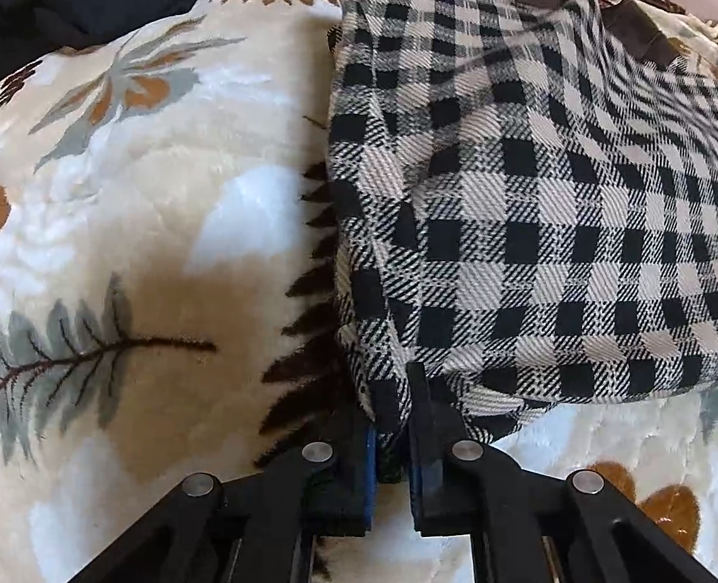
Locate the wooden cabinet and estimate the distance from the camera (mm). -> no wooden cabinet in this image
Determine whether the leaf-patterned blanket at (99, 243) is positioned at a distance of less than 70 mm from the camera. (yes/no) -> no
what is distance of the black-and-cream checked garment at (553, 206) to the camera -> 123 mm
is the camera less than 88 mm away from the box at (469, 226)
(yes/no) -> not in view
